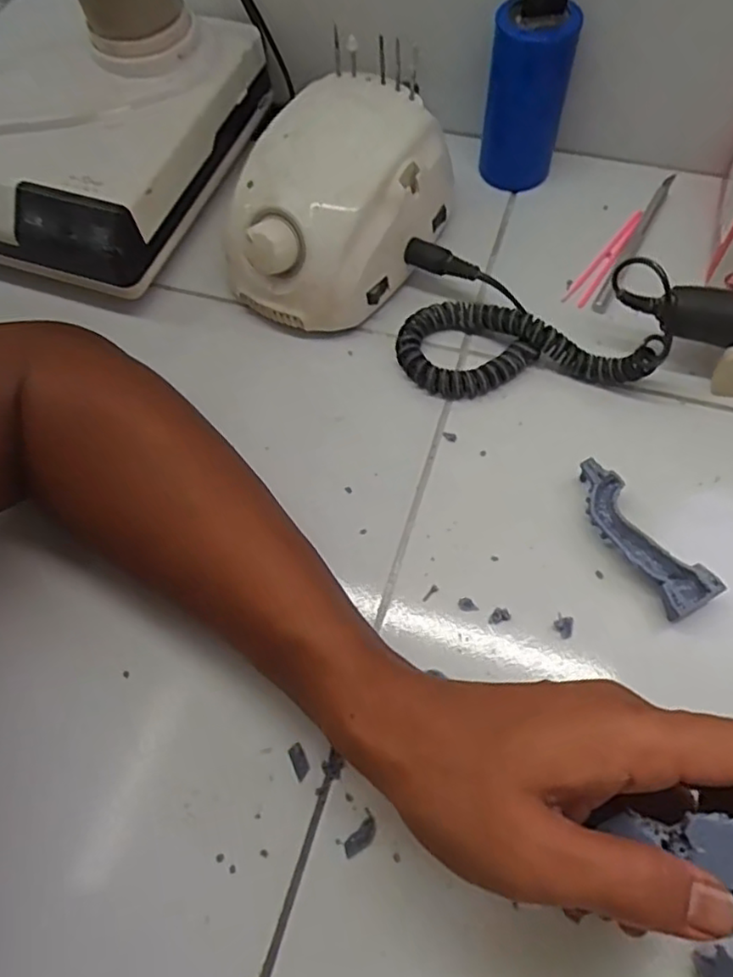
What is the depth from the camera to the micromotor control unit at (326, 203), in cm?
39.9
